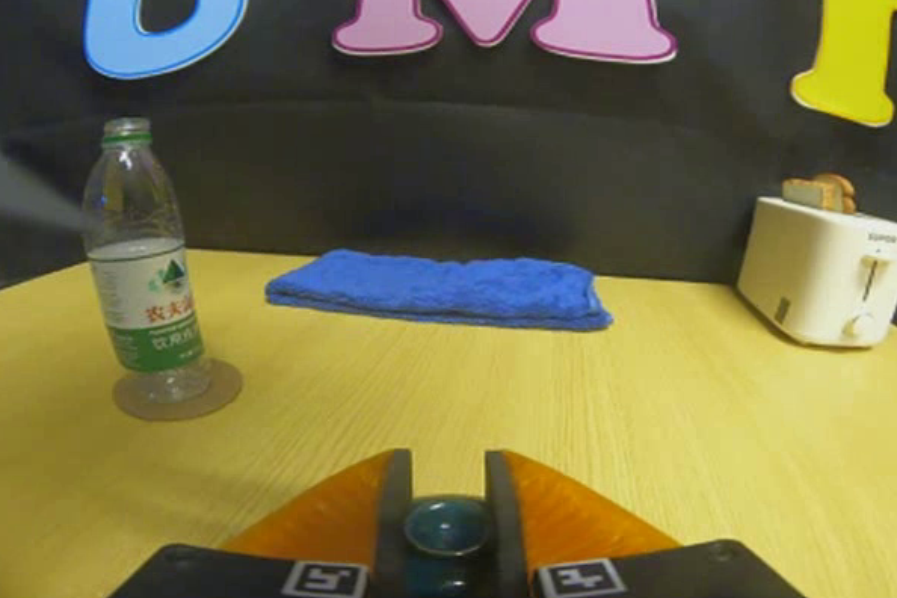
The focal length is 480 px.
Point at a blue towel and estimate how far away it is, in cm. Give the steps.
Pixel: (493, 290)
Edge pixels: (271, 280), (597, 296)
Size in pixels = sqrt((597 - 271)**2 + (296 - 280)**2) = 326 px
Actual size ~ 36.4 cm
Depth = focal length * actual size / size in pixels = 480 * 36.4 / 326 = 53.6 cm
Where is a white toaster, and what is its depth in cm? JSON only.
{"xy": [822, 275], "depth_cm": 36.6}
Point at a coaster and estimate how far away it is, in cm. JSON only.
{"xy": [157, 411], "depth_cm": 27.9}
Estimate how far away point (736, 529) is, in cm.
18.1
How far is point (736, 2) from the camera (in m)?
0.398
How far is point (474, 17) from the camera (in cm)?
47.2
